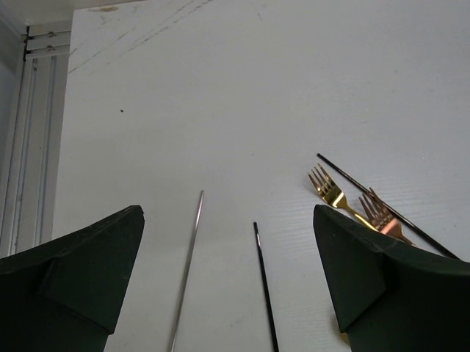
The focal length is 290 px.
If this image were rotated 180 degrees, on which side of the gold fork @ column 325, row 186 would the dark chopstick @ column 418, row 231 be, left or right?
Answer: Left
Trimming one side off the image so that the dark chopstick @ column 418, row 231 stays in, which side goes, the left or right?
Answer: Left
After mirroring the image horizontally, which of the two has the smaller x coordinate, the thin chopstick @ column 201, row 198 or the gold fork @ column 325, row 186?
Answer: The gold fork
